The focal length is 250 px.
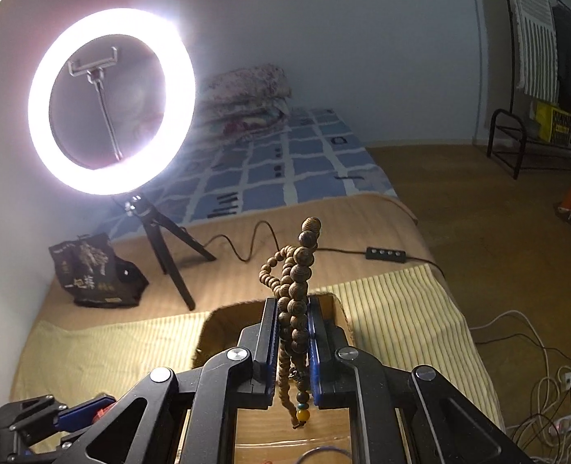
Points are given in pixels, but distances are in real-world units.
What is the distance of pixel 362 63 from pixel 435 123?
0.66 m

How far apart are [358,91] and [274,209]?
121.2 cm

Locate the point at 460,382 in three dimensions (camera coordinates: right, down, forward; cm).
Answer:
(21.4, 18.3, 21.1)

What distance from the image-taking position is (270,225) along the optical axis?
0.53 metres

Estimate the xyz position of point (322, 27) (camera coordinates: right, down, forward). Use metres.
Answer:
(0.200, -1.172, 1.080)

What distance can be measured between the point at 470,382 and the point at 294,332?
284 mm

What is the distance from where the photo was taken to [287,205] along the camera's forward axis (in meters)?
0.58

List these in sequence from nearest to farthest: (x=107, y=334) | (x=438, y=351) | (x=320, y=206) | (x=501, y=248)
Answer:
(x=438, y=351)
(x=107, y=334)
(x=320, y=206)
(x=501, y=248)

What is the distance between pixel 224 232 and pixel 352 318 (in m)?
0.34

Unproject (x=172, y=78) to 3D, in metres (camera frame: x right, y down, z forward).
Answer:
(-0.132, -0.179, 0.233)

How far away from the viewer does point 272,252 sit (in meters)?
0.46

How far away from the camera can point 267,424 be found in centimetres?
22.6

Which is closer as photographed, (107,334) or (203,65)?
(107,334)

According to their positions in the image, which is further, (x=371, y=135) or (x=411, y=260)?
(x=371, y=135)

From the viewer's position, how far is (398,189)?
1140mm

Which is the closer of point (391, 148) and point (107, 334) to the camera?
point (107, 334)

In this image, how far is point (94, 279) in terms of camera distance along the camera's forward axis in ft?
1.31

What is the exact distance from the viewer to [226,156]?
951mm

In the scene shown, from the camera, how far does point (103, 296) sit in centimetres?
40.4

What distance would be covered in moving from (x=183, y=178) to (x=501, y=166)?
183.2 centimetres

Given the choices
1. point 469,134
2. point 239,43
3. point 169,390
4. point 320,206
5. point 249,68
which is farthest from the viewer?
point 469,134

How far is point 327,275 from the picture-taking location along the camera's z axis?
1.299 ft

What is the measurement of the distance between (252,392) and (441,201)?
1.22 metres
